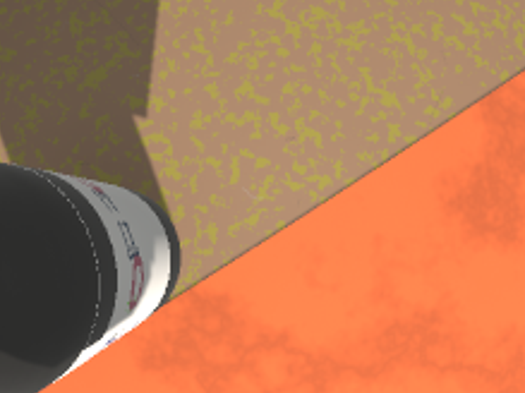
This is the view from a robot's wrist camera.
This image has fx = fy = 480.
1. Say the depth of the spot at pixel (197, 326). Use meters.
0.143 m
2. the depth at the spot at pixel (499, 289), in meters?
0.140 m
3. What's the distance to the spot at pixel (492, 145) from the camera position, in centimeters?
14.3 cm
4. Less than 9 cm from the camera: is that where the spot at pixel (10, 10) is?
Nope
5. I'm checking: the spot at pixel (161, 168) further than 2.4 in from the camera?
Yep
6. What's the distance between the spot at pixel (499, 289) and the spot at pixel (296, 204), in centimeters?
7.1 cm
